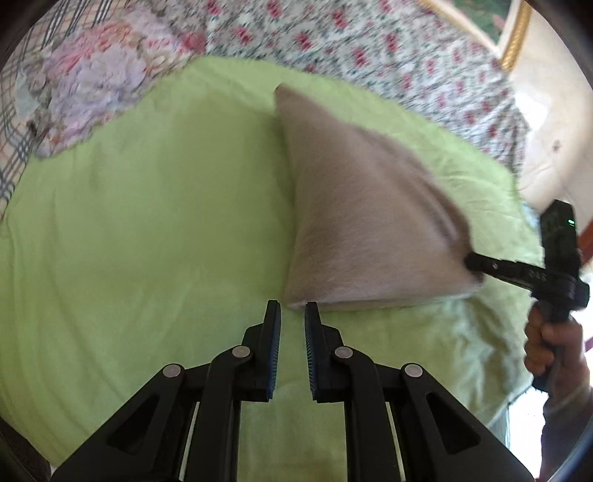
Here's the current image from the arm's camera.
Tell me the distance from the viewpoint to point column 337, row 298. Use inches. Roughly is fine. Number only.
6
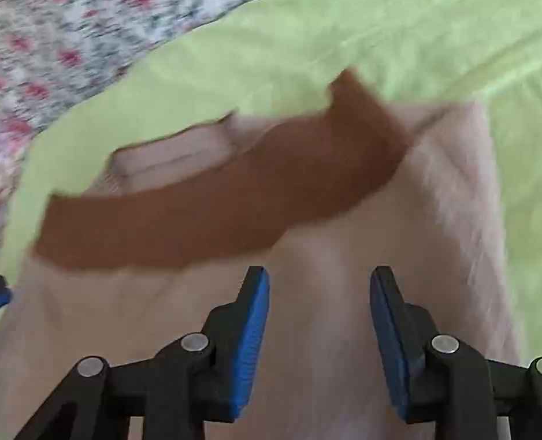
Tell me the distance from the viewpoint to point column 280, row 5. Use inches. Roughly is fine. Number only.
12
